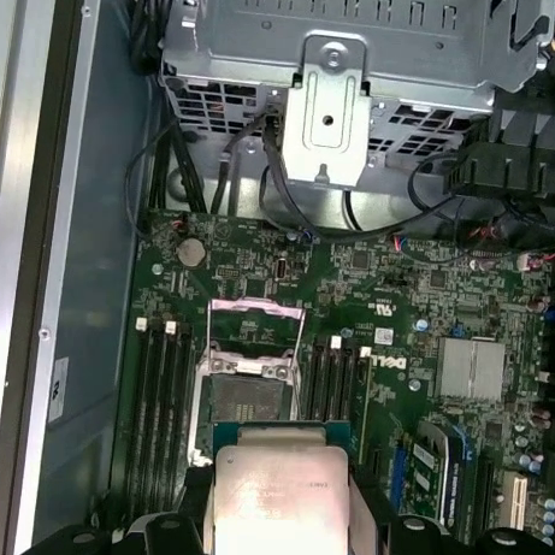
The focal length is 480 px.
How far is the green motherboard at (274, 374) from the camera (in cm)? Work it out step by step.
Physical size: about 30.2 cm
Edge pixels: (124, 368), (538, 386)
Size in pixels = sqrt((538 - 124)^2 + (386 - 368)^2) = 414 px
Distance = focal length * physical size / size in pixels = 480 * 30.2 / 414 = 35.0 cm
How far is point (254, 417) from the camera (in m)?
0.342
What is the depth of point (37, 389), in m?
0.195
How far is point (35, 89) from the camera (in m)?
0.376
